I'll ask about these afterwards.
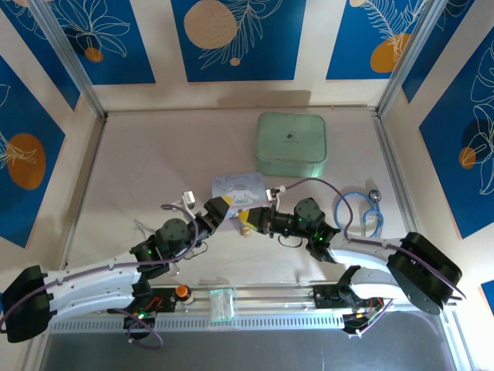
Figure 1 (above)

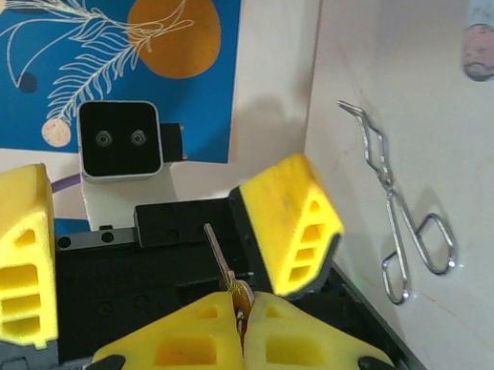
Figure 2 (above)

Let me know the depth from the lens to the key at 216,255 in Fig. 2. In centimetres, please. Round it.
~18 centimetres.
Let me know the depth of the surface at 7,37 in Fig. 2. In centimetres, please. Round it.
~61 centimetres.
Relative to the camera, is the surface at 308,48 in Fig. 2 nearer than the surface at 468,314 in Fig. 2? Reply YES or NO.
NO.
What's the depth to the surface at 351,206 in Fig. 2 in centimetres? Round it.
~46 centimetres.
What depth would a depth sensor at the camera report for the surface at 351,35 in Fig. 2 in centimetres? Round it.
~49 centimetres.
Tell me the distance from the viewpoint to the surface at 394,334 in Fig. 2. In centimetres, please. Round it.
~35 centimetres.
